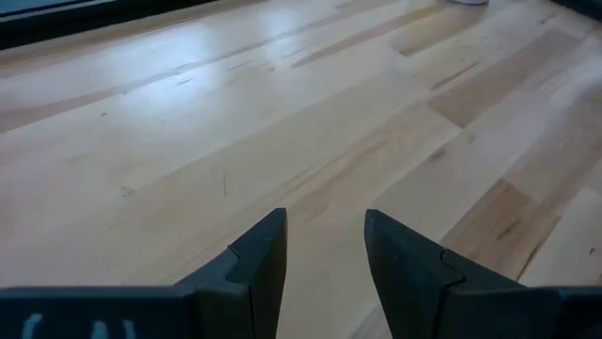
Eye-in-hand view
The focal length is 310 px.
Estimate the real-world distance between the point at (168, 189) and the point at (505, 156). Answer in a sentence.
The distance of the point at (168, 189) from the point at (505, 156) is about 24.1 centimetres.
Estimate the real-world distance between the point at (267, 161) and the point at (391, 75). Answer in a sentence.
The distance of the point at (267, 161) from the point at (391, 75) is about 15.4 centimetres.
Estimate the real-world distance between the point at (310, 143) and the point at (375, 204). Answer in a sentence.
The distance of the point at (310, 143) from the point at (375, 204) is about 6.2 centimetres.
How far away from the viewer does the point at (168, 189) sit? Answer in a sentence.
The depth of the point at (168, 189) is 17.8 centimetres.
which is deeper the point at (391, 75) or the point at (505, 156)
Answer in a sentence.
When the point at (391, 75) and the point at (505, 156) are compared by camera distance, the farther is the point at (391, 75).
